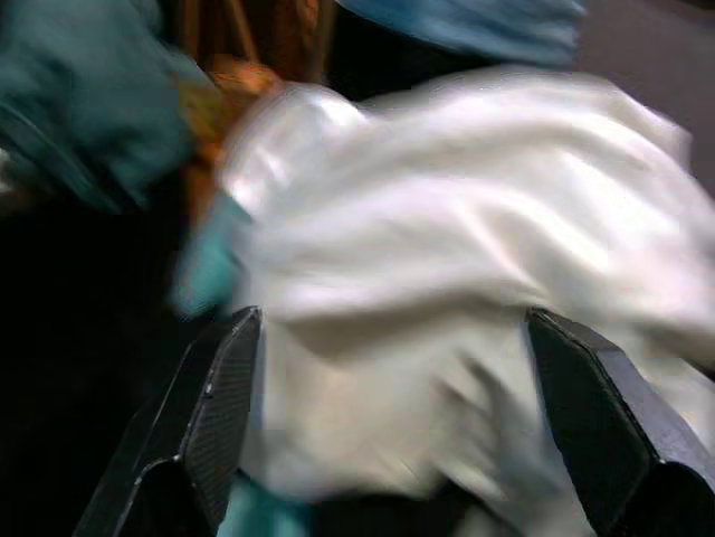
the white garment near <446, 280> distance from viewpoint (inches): 4.3
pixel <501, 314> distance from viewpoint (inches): 4.5
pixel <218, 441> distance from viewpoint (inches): 3.1
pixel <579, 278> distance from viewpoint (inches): 4.4
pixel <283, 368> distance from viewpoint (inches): 4.6
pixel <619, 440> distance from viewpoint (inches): 2.9
